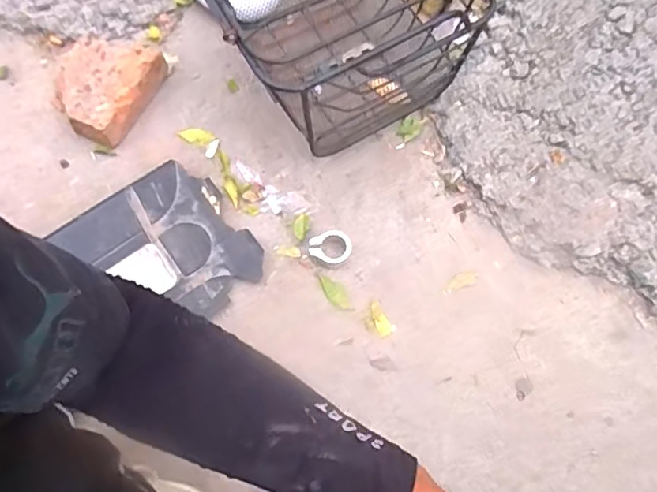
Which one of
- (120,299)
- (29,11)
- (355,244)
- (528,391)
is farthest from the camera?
(29,11)

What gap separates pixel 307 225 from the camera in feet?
2.426

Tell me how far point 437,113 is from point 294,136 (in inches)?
7.90

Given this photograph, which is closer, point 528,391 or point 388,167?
point 528,391

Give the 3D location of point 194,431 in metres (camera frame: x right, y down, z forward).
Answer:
(-0.075, 0.105, 0.321)

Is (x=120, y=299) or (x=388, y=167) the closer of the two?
(x=120, y=299)

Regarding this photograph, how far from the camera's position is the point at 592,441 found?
2.126 ft

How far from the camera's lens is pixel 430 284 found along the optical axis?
714 mm

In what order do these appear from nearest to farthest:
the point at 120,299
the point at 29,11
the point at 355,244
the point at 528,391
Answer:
the point at 120,299 → the point at 528,391 → the point at 355,244 → the point at 29,11

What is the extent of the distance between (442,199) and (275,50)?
1.138 feet

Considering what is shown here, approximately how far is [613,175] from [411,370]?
1.151 ft

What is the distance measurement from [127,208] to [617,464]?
26.03 inches

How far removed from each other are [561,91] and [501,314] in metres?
0.309

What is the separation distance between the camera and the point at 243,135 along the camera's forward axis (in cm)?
79.1

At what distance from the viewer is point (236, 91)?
2.690 ft

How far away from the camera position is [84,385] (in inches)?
12.48

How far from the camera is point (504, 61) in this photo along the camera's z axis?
2.599 feet

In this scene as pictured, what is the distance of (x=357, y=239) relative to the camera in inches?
28.89

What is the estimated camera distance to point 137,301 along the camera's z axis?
0.331 m

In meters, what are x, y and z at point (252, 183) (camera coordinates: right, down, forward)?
(-0.102, -0.084, 0.759)

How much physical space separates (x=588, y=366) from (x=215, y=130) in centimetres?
56.9

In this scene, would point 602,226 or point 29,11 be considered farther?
point 29,11

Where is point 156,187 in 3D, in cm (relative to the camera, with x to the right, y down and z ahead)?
(-22.4, -7.7, 74.2)
